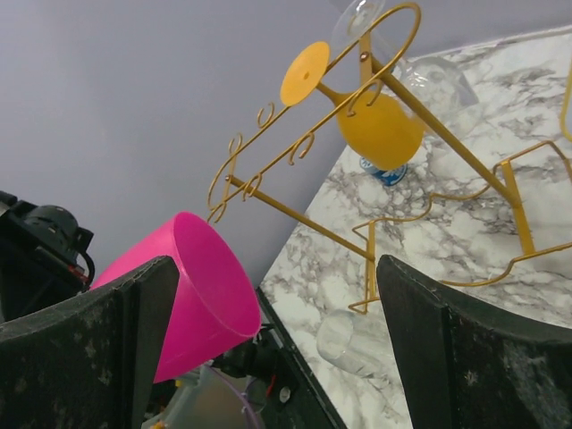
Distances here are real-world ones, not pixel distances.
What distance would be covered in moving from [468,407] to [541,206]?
1.595 ft

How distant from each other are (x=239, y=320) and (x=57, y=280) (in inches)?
7.63

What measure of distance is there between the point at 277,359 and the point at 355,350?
1.319 feet

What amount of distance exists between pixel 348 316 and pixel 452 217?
28.3 cm

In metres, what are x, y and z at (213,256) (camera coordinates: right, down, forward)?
(-0.050, 0.026, 0.231)

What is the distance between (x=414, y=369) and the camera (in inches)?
4.09

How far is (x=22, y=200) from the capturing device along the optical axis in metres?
0.389

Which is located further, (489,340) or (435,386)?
(435,386)

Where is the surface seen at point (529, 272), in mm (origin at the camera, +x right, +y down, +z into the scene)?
(300, 69, 431)

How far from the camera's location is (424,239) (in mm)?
584

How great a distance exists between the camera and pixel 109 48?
0.725 metres

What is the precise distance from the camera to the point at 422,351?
0.098 metres

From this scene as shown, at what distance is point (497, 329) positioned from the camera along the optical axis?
2.65 inches

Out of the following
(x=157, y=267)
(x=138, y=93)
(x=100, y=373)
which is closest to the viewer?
(x=100, y=373)

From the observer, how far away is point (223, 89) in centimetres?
83.3

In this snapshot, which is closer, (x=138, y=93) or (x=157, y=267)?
(x=157, y=267)

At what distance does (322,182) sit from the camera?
0.997m
